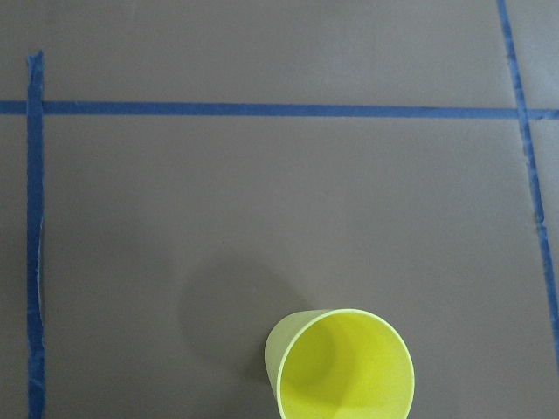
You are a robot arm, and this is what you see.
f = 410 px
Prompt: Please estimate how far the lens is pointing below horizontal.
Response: 75°

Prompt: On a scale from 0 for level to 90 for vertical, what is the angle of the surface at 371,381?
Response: 74°

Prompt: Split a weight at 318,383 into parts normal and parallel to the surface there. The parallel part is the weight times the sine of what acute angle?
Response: 33°

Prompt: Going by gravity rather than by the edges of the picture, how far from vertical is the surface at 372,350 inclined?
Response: 15°

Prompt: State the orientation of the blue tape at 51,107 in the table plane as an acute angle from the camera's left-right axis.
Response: 4°

